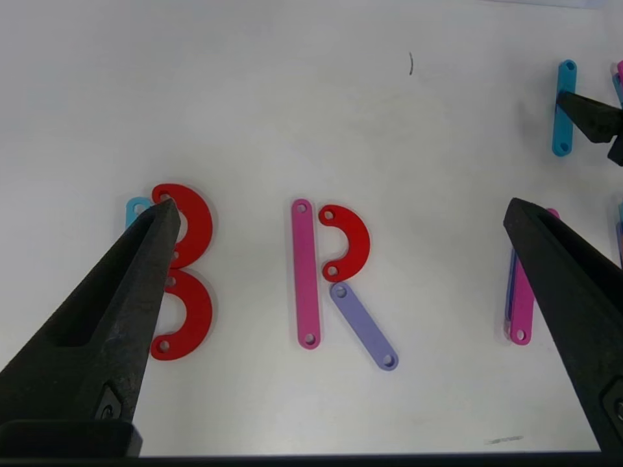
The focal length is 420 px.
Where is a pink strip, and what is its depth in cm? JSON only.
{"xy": [307, 299], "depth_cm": 35.6}
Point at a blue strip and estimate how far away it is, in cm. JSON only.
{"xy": [566, 73], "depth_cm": 46.7}
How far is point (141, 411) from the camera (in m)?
0.32
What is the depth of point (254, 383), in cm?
33.8
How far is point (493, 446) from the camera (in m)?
0.36
